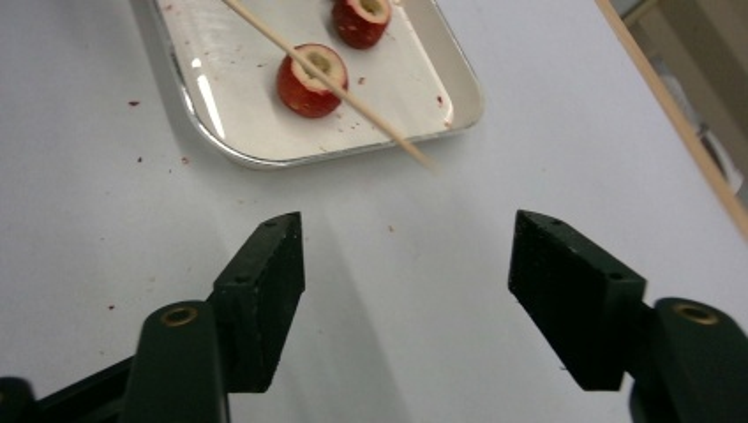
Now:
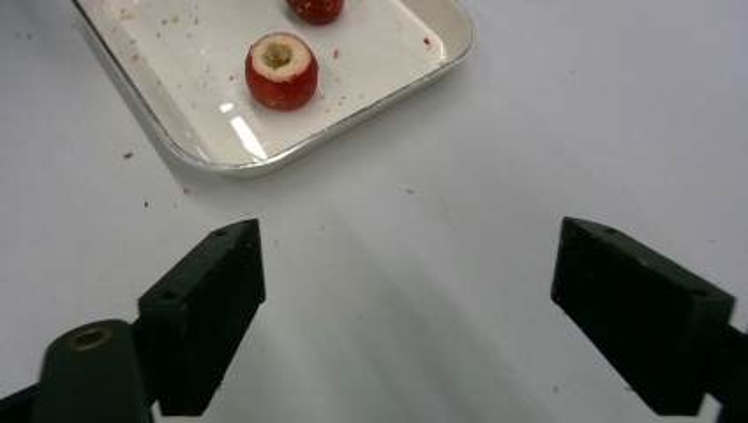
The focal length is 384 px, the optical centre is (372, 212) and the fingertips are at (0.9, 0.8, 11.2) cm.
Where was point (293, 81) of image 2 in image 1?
[324, 96]
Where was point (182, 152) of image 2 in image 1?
[200, 123]
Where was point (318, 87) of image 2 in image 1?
[339, 106]
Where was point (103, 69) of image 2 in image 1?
[130, 5]
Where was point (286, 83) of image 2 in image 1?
[317, 95]
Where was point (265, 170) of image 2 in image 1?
[271, 167]
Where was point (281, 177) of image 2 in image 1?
[281, 177]
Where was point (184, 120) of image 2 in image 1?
[204, 90]
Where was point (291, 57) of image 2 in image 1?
[328, 72]
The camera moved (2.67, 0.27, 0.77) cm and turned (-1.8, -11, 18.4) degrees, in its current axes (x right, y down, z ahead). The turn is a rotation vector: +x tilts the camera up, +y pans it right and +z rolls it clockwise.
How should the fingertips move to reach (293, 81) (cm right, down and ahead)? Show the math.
Match in image 1: (324, 96)
Lens distortion: small
With the camera's turn undone = (324, 96) rotated by (1.8, 11, -18.4) degrees = (361, 94)
Parallax in x = 361 - 293 = 68 px
Pixels from centre = 361 - 372 = -11 px
Depth = (focal length × move right - pixels from centre × move ahead) / parallax = (384 × 2.67 - (-11) × 0.77) / 68 = (1025.28 - (-8.47)) / 68 = 1033.75 / 68 = 15.2 cm
Right of the camera = (x - centre x) × depth / focal length = (293 - 372) × 15.2 / 384 = -3.1 cm
Down from the camera = (y - centre y) × depth / focal length = (81 - 212) × 15.2 / 384 = -5.2 cm
From the fingertips = (right, down, depth) - fingertips = (-3.1, -5.2, 15.2) - (0.9, 0.8, 11.2) = (-4.0, -6.0, 4.0) cm
If I closed now, would that point be between the fingertips? no
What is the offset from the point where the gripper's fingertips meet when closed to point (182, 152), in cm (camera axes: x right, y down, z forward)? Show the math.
Match in image 1: (200, 123)
Lens distortion: small
With the camera's turn undone = (200, 123) rotated by (1.8, 11, -18.4) degrees = (261, 161)
Parallax in x = 261 - 182 = 79 px
Pixels from centre = 261 - 372 = -111 px
Depth = (focal length × move right - pixels from centre × move ahead) / parallax = (384 × 2.67 - (-111) × 0.77) / 79 = (1025.28 - (-85.47)) / 79 = 1110.75 / 79 = 14.1 cm
Right of the camera = (x - centre x) × depth / focal length = (182 - 372) × 14.1 / 384 = -7.0 cm
Down from the camera = (y - centre y) × depth / focal length = (152 - 212) × 14.1 / 384 = -2.2 cm
From the fingertips = (right, down, depth) - fingertips = (-7.0, -2.2, 14.1) - (0.9, 0.8, 11.2) = (-7.9, -3.0, 2.9) cm
If I closed now, would that point be between the fingertips? no
